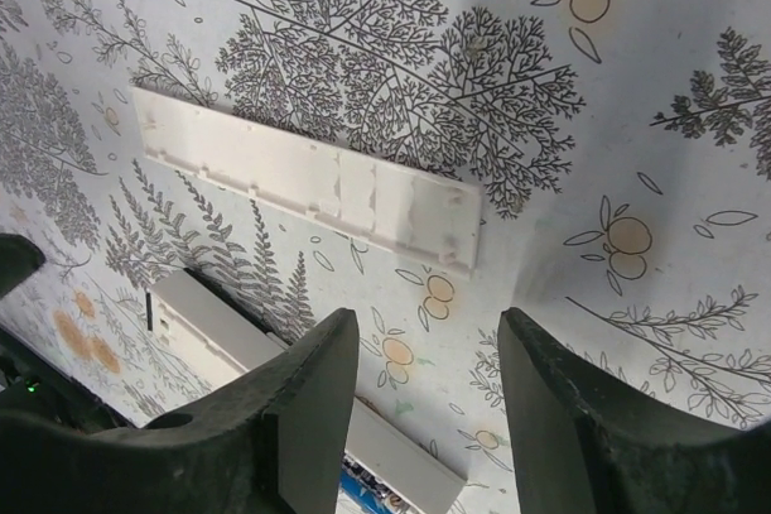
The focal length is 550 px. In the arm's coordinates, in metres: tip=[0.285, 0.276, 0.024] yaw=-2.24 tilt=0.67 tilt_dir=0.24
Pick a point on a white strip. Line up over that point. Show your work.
White strip: at (396, 207)
Where the gripper would land: (462, 287)
Error right in the picture ≈ -0.022 m
Error up in the picture ≈ 0.021 m
Picture right, in the arm's axes = (cos(yaw), sin(yaw)) = (cos(-2.24), sin(-2.24)) = (-0.620, -0.784)
Picture up, in the arm's axes = (-sin(yaw), cos(yaw)) = (0.784, -0.620)
Move = error right * picture right + error up * picture up = -0.022 * (-0.620, -0.784) + 0.021 * (0.784, -0.620) = (0.030, 0.004) m
Target = tip + move = (0.285, 0.276) + (0.030, 0.004) = (0.315, 0.280) m
Distance to move = sqrt(0.030^2 + 0.004^2) = 0.030 m
Lined up already (within 0.02 m)? 0.030 >= 0.02, so no
